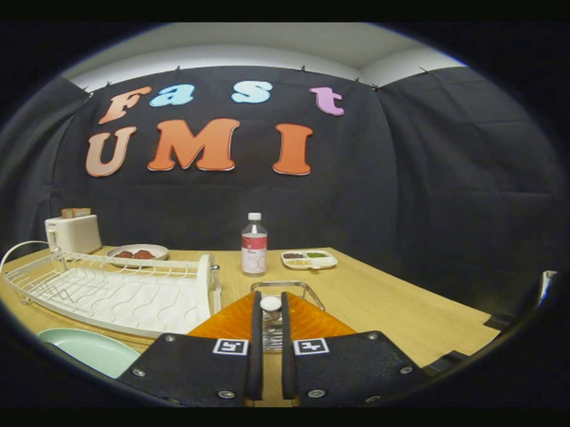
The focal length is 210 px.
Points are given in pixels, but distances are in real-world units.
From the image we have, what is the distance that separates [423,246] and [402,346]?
703 mm

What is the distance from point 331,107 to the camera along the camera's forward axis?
0.814 meters

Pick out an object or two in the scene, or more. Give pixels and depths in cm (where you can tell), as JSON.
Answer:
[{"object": "white dish rack", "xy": [121, 293], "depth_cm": 26.5}, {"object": "small wire basket", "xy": [297, 287]}, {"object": "divided snack tray", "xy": [308, 259], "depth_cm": 59.8}, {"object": "spoon", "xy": [270, 304]}, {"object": "water bottle", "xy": [254, 245]}, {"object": "toaster", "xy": [74, 232]}]

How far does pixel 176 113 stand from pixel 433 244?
1236 millimetres

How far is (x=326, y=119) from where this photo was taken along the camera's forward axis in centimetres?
80.8

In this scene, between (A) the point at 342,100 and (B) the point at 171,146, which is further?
(A) the point at 342,100

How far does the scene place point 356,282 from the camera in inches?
17.78

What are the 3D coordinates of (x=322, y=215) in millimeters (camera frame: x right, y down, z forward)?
(149, 8, 814)

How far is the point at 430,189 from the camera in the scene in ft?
2.332

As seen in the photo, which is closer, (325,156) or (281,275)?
(281,275)

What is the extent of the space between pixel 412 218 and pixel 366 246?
0.258 meters

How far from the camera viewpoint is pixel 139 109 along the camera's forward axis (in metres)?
0.639

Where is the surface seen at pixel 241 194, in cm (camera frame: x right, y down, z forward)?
(-15.9, -8.4, 74.6)

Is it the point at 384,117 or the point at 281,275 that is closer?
the point at 281,275

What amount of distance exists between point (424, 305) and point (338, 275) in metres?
0.253

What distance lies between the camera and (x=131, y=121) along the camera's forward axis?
0.635m

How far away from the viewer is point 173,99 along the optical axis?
2.206 feet

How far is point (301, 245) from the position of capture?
0.803 metres
